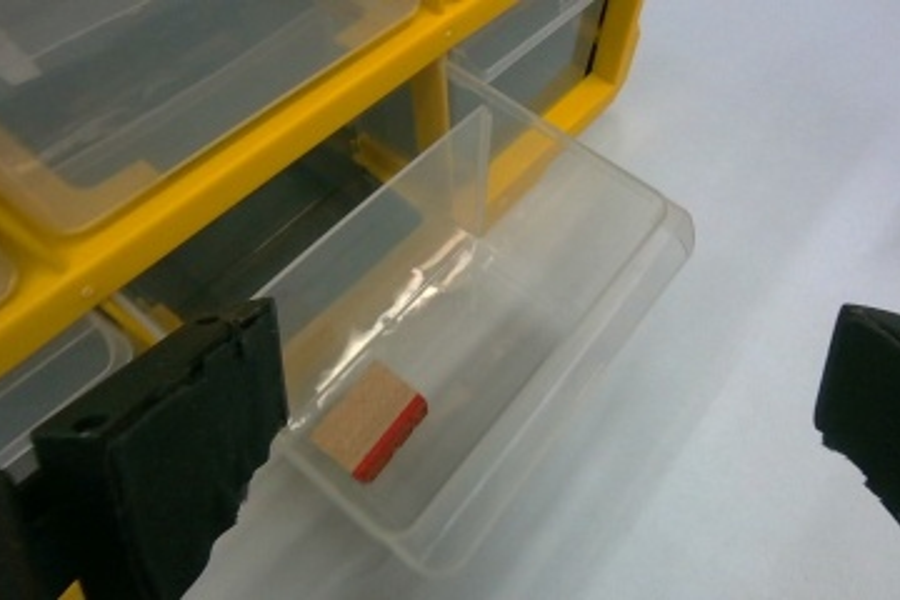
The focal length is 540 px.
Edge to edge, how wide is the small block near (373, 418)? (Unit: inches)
Close to 1.4 in.
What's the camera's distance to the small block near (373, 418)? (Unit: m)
I'd estimate 0.188 m.
